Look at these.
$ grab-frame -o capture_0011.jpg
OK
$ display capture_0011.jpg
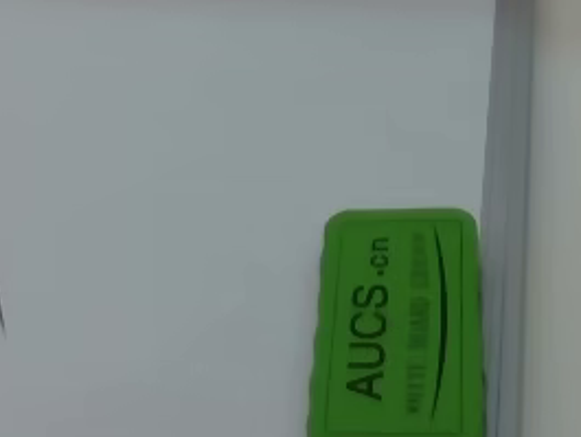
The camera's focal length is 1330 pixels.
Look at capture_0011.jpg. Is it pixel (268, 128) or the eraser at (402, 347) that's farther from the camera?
pixel (268, 128)
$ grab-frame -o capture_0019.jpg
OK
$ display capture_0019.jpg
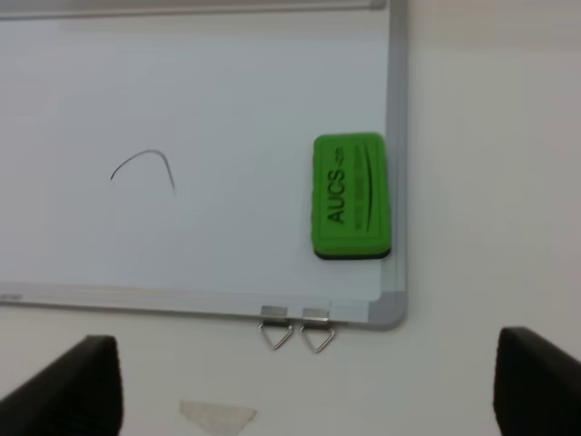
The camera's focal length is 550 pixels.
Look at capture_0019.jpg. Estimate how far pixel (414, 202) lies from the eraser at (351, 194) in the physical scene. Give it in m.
approx. 0.056 m
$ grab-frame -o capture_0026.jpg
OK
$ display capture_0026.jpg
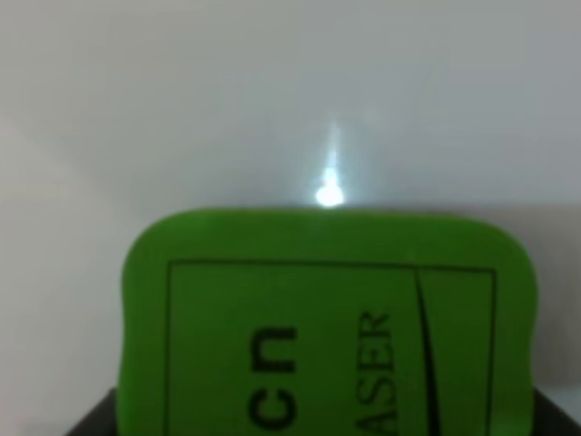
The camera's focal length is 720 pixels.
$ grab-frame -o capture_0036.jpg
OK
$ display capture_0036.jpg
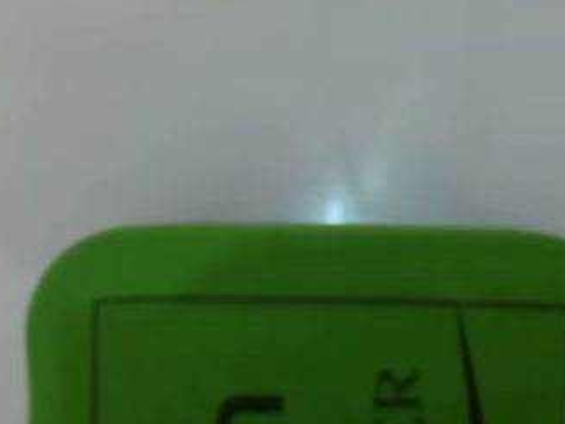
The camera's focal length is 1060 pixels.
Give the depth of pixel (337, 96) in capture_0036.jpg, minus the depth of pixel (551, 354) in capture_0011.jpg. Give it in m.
-0.355 m
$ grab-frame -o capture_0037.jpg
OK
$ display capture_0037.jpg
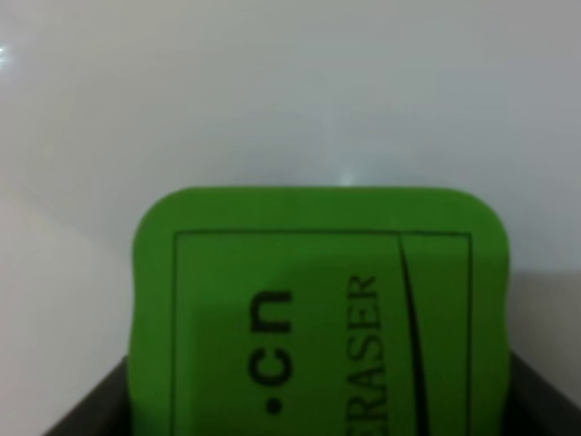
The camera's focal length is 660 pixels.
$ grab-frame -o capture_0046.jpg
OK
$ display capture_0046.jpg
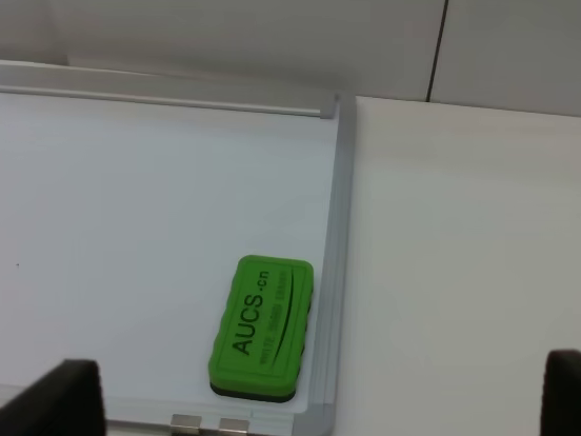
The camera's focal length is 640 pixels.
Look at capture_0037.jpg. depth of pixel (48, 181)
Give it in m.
approx. 0.134 m
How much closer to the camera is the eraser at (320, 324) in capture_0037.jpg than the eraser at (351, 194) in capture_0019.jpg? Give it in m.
0.338 m
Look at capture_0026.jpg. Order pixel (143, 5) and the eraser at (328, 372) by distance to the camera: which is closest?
the eraser at (328, 372)
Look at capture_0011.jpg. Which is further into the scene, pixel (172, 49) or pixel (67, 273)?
pixel (172, 49)
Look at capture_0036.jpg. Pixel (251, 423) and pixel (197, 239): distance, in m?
approx. 0.017 m
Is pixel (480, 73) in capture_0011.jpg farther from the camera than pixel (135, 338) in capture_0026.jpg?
yes
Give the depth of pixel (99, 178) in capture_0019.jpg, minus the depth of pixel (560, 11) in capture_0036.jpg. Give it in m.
0.369 m
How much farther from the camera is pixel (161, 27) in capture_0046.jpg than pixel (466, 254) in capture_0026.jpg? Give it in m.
0.584 m
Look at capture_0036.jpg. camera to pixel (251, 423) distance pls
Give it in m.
approx. 0.093 m
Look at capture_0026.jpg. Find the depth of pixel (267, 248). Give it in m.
approx. 0.095 m
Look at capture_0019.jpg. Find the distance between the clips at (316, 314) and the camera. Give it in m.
approx. 0.398 m
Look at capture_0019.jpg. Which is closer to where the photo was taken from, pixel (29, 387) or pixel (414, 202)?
pixel (29, 387)
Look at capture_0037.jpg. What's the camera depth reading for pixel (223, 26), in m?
approx. 0.129 m
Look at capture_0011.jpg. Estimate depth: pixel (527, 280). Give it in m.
approx. 0.512 m
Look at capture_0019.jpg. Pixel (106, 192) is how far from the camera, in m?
approx. 0.490 m
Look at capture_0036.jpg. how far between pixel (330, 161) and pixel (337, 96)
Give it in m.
approx. 0.008 m
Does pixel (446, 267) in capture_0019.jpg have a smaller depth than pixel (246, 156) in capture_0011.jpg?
yes
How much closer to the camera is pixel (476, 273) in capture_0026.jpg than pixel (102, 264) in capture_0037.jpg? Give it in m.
0.040 m
